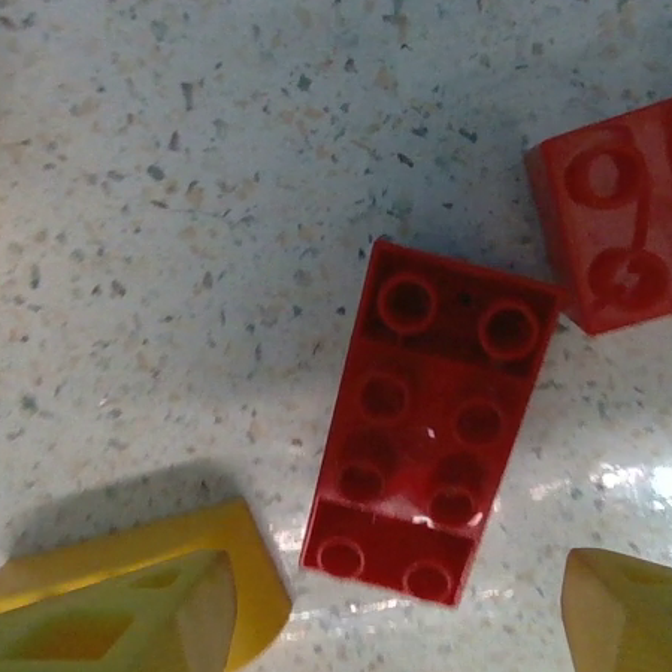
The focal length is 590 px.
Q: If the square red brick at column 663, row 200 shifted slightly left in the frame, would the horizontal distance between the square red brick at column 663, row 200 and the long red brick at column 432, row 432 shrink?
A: Yes.
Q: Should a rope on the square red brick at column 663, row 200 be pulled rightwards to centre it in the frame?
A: No.
